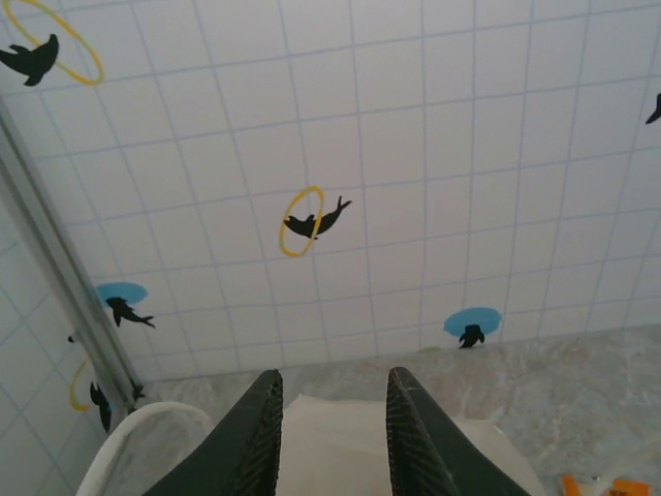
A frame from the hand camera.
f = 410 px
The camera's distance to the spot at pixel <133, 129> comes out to 47.9 centimetres.
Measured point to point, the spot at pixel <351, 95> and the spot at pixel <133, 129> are 26.2 centimetres apart.
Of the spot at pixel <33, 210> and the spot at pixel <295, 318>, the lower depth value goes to the spot at pixel <33, 210>.
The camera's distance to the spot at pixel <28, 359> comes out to 48.8 centimetres.
